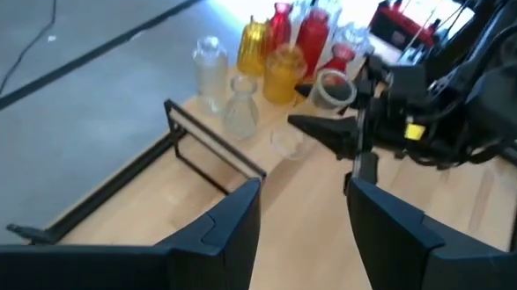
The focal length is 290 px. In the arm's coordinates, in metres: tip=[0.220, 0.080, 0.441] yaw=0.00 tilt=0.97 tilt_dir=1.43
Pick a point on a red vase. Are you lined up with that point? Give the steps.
Red vase: at (314, 30)
Spot straight below the gripper: below the picture
Gap right in the picture ≈ 0.089 m
Gap up in the picture ≈ 0.386 m
Picture right, in the arm's axes = (cos(yaw), sin(yaw)) = (cos(0.00), sin(0.00)) = (1.000, 0.000)
Picture up, in the arm's axes = (-sin(yaw), cos(yaw)) = (0.000, 1.000)
Move = gap right × picture right + gap up × picture up = 0.089 × (1.000, 0.000) + 0.386 × (0.000, 1.000) = (0.089, 0.386) m
Target = tip + move = (0.220, 0.080) + (0.089, 0.386) = (0.309, 0.466) m
Distance to move = √(0.089² + 0.386²) = 0.396 m
Lined up (within 0.02 m)? 0.396 ≥ 0.02, so no
